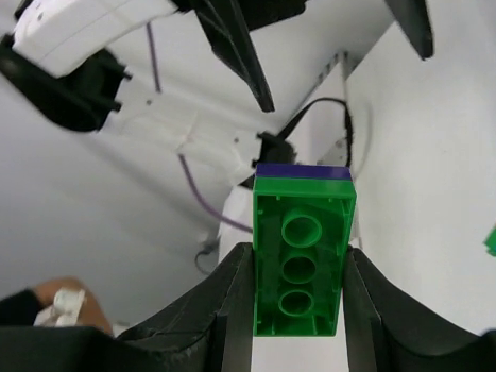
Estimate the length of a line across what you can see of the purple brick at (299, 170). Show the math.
True size: about 3.1 cm
Endpoints: (256, 169), (349, 173)
Apparent size = sqrt((349 - 256)^2 + (173 - 169)^2) = 93 px
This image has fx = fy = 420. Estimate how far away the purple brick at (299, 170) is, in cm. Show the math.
Distance = focal length * true size / apparent size = 420 * 3.1 / 93 = 14.0 cm
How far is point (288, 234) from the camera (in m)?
0.133
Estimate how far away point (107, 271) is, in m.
1.518
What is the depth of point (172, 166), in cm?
117.6
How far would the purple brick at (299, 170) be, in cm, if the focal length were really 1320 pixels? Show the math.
Distance = focal length * true size / apparent size = 1320 * 3.1 / 93 = 44.0 cm
